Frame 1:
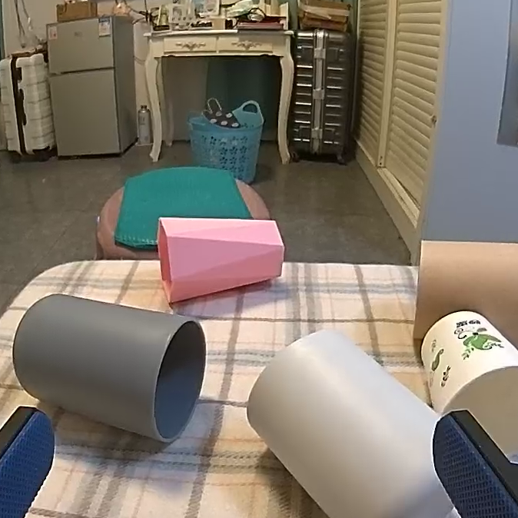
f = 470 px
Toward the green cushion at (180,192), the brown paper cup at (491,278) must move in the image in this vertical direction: up.
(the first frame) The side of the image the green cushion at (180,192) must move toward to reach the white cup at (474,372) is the right.
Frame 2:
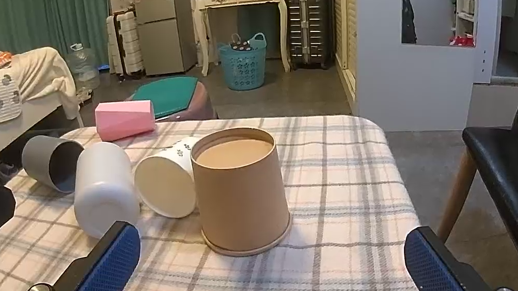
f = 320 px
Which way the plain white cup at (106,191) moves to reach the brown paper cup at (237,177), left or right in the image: right.
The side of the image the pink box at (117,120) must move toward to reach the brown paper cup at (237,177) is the right.
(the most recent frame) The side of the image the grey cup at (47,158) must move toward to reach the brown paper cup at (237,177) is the right.
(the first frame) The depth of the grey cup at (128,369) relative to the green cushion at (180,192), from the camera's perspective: closer.
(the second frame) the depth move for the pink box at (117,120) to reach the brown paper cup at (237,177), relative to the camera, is closer
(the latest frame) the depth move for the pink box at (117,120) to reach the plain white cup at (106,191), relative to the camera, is closer
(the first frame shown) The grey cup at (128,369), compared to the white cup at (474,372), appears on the left side in the image.
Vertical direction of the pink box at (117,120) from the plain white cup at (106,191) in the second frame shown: up
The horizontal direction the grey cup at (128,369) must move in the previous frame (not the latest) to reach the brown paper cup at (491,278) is right.
